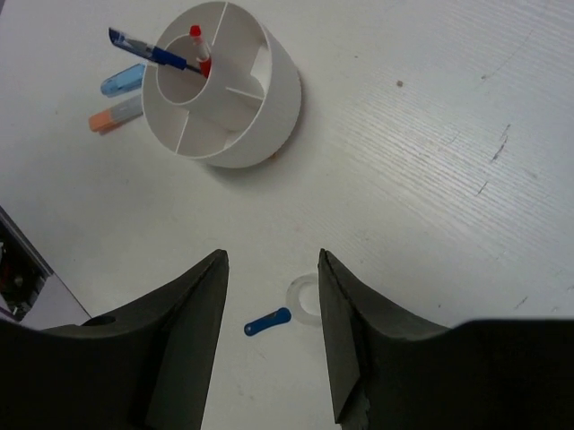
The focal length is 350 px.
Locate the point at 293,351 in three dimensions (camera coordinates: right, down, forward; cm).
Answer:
(0.7, 14.4, 38.4)

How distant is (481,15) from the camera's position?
0.316m

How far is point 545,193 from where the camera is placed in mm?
293

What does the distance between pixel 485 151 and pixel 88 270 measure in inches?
21.22

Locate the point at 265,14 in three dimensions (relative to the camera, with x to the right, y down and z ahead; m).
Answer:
(-0.025, -0.240, 0.407)

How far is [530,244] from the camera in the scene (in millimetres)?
297

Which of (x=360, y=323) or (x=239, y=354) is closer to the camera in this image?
(x=360, y=323)

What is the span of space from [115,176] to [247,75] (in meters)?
0.269

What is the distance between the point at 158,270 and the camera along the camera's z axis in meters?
0.466

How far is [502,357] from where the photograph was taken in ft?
0.104

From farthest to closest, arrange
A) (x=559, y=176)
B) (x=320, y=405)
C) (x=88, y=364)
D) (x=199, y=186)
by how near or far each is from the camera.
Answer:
1. (x=199, y=186)
2. (x=320, y=405)
3. (x=559, y=176)
4. (x=88, y=364)

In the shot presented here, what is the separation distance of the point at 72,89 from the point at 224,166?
36.0 cm

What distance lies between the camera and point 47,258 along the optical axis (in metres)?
0.565

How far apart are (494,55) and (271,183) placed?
24.6 centimetres

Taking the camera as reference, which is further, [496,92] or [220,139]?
[220,139]

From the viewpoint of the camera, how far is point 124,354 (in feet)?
0.181

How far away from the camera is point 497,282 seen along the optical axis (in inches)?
12.08

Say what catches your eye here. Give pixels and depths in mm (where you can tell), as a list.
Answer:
- tub (269,98): 302 mm
- ring (306,296)
